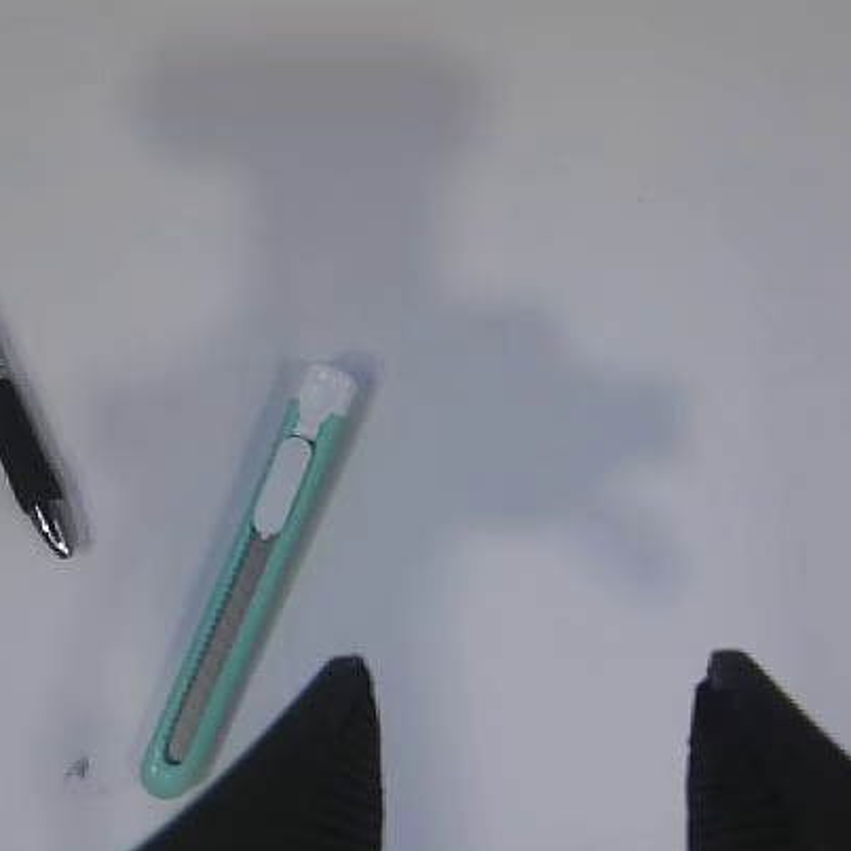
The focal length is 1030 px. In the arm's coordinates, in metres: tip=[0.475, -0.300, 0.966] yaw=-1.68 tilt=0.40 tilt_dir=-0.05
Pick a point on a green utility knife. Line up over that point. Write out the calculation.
Green utility knife: pixel (237, 613)
Going straight down, the gripper lands at: (534, 537)
Gap right in the image ≈ -0.083 m
Gap up in the image ≈ -0.020 m
Image right, in the arm's axes = (cos(yaw), sin(yaw)) = (cos(-1.68), sin(-1.68)) = (-0.109, -0.994)
Image up, in the arm's axes = (-sin(yaw), cos(yaw)) = (0.994, -0.109)
Move = gap right × image right + gap up × image up = -0.083 × (-0.109, -0.994) + (-0.020) × (0.994, -0.109) = (-0.011, 0.085) m
New position = tip + move = (0.475, -0.300) + (-0.011, 0.085) = (0.464, -0.215) m
Length of the move = √((-0.011)² + 0.085²) = 0.086 m
Lined up already (within 0.02 m)? 0.086 ≥ 0.02, so no
